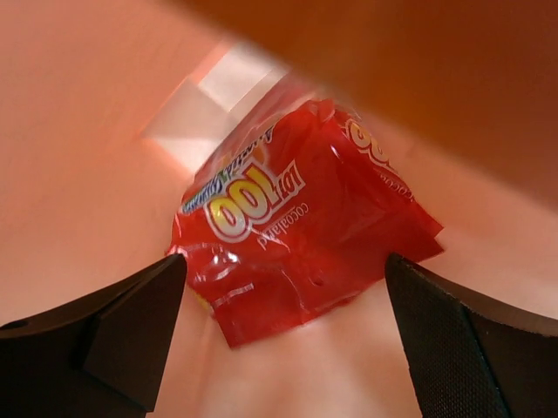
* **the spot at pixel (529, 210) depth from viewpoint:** 21 cm
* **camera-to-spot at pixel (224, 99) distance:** 31 cm
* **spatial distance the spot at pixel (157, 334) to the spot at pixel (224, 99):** 24 cm
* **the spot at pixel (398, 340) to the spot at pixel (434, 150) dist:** 14 cm
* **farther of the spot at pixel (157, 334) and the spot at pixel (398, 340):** The spot at pixel (398, 340)
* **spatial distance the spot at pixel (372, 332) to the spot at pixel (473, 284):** 8 cm
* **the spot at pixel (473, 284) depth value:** 22 cm
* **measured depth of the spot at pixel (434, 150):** 23 cm
